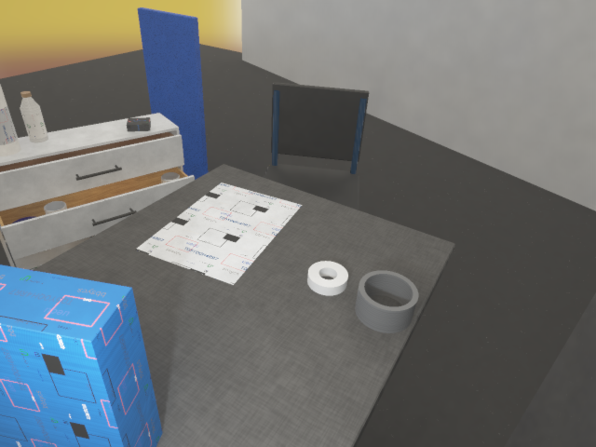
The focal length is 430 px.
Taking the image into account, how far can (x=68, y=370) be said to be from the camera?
36.1 centimetres

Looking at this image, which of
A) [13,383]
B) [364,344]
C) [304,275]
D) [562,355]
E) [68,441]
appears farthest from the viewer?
[562,355]

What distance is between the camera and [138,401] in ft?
1.43

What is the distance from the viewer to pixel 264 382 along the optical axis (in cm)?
58.3

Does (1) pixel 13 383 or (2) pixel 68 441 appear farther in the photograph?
(2) pixel 68 441

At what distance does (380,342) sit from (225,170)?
2.011ft

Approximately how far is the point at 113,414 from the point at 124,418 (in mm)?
25

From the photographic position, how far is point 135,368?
418 millimetres

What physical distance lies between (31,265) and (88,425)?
1.46 meters

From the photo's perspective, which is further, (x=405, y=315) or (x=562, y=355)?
(x=562, y=355)

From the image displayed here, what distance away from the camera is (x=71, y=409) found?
1.299 ft

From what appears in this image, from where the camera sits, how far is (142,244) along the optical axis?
81.7 centimetres

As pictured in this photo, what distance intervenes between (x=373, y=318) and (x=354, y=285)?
10.3cm

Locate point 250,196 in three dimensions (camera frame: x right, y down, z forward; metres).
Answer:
(-0.109, -0.060, 0.985)

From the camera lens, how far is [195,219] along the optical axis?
0.90 m

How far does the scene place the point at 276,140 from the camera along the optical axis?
79.39 inches

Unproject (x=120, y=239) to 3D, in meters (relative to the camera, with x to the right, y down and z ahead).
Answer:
(-0.338, 0.031, 0.826)

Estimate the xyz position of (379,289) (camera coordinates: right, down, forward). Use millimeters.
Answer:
(137, 111, 730)

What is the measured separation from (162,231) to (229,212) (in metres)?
0.14

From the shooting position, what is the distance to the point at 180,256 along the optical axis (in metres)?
0.79

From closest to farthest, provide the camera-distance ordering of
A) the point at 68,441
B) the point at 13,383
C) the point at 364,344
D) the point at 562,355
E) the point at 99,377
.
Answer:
the point at 99,377 < the point at 13,383 < the point at 68,441 < the point at 364,344 < the point at 562,355

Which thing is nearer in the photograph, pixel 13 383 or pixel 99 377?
pixel 99 377

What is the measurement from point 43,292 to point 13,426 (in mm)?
169
